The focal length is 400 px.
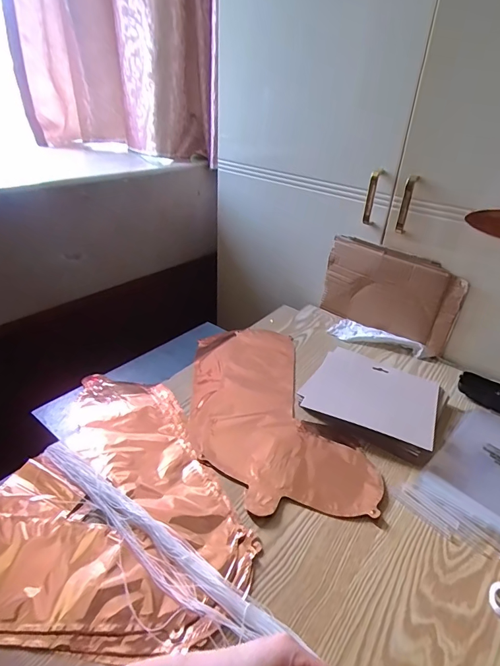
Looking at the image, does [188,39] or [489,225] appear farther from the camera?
[188,39]

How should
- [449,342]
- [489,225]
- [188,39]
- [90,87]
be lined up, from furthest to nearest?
[90,87] > [188,39] > [449,342] > [489,225]

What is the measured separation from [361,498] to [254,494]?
0.137 metres

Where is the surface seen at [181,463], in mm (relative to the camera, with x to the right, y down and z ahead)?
(-94, 179, 543)

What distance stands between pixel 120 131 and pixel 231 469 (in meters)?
1.397

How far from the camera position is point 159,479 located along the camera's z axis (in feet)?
1.709

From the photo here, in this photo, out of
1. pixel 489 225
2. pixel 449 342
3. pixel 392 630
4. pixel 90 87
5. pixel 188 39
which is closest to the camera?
pixel 392 630

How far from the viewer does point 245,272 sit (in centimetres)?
125.6

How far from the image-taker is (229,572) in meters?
0.420

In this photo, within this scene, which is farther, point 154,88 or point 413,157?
point 154,88

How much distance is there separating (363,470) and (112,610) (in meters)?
0.344

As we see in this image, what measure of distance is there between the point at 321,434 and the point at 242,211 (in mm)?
763

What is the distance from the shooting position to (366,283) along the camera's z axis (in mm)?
854

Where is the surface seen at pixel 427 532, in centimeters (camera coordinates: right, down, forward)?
(21.5, 24.2, 48.0)

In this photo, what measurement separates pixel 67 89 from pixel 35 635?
1849 millimetres

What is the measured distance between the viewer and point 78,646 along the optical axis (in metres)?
0.365

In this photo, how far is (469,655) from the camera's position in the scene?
37.8 cm

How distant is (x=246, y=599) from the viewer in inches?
15.81

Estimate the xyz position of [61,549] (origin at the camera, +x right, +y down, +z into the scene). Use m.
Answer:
(-0.208, 0.239, 0.437)

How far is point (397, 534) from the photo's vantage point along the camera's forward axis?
47.5 centimetres

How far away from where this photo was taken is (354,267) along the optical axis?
2.811 ft

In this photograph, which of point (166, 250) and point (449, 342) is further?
point (166, 250)

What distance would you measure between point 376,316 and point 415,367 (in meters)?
0.146
